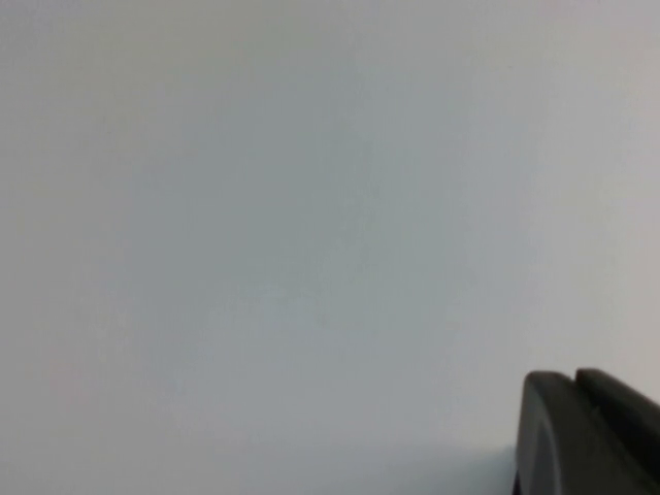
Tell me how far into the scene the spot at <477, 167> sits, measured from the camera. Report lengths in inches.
Maybe 13.3 in.
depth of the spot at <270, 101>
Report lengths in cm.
It's roughly 34.3 cm from the lens.
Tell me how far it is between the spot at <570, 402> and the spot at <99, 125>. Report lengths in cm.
Close to 31.3 cm.
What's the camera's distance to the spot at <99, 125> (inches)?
About 13.6 in.
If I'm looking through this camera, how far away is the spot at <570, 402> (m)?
Roughly 0.096 m from the viewpoint.
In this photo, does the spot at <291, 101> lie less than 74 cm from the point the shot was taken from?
Yes.
